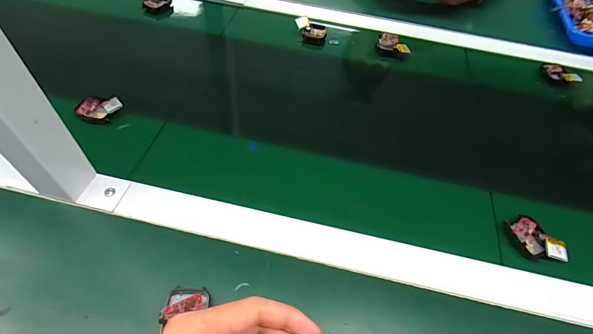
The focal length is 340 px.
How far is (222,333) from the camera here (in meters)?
0.203

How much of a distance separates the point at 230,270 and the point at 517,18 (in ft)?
2.439

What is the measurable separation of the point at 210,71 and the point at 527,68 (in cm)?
59.7

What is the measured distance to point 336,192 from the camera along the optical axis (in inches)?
16.95

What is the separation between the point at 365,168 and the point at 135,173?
0.275m

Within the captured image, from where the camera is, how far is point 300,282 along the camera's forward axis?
314 millimetres

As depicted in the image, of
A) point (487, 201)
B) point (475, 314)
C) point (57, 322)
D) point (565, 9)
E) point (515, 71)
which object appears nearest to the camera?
point (57, 322)

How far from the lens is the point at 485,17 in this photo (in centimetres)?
68.8

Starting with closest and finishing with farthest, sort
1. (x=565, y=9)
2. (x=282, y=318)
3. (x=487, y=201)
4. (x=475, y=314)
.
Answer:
1. (x=282, y=318)
2. (x=475, y=314)
3. (x=487, y=201)
4. (x=565, y=9)

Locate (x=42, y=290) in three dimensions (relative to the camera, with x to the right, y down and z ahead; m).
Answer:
(-0.221, 0.107, 0.291)

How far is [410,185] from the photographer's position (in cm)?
41.6

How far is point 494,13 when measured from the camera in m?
0.695

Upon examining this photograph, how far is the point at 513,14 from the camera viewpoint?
2.258ft

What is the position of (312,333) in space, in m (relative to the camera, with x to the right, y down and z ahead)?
(0.011, 0.113, 0.229)

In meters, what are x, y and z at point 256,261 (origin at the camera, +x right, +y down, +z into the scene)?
(-0.038, 0.090, 0.322)

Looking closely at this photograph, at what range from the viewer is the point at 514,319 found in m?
0.305

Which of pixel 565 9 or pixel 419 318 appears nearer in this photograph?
pixel 419 318

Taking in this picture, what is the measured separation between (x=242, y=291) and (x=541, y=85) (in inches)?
22.22

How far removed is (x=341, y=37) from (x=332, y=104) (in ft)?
1.897

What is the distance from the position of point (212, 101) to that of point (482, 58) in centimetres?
55.5

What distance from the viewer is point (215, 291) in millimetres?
300

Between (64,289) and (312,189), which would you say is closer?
(64,289)

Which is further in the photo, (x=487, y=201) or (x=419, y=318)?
(x=487, y=201)
